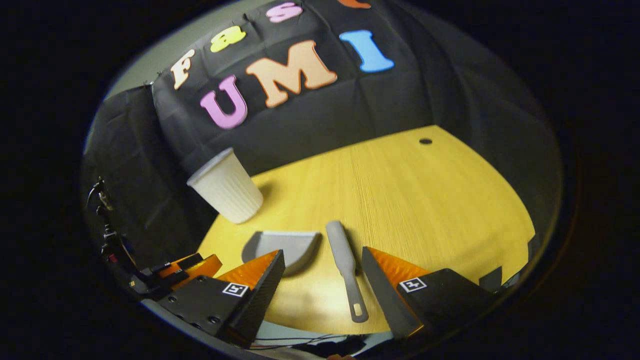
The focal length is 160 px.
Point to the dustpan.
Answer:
[282, 245]

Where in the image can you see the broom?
(345, 265)

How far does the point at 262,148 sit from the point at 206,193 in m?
0.441

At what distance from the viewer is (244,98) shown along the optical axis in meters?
0.590

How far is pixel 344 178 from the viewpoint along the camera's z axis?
514 millimetres

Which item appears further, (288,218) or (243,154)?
(243,154)

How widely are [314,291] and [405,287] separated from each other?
24.1cm

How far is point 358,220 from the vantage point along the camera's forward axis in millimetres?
355

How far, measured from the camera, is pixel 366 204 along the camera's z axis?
15.23 inches

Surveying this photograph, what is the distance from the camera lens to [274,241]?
37.3 cm

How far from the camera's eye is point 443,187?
0.333m

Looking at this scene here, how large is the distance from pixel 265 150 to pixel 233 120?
248 millimetres

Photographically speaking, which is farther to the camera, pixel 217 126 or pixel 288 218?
pixel 217 126

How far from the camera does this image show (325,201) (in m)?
0.451

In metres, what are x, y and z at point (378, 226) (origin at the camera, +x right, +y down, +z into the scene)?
(0.125, 0.105, 0.320)

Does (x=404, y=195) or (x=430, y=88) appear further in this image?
(x=430, y=88)

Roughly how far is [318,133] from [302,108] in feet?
0.508

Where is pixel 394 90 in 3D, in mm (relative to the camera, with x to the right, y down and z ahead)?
(343, -498, 574)

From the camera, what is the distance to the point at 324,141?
75.6 centimetres
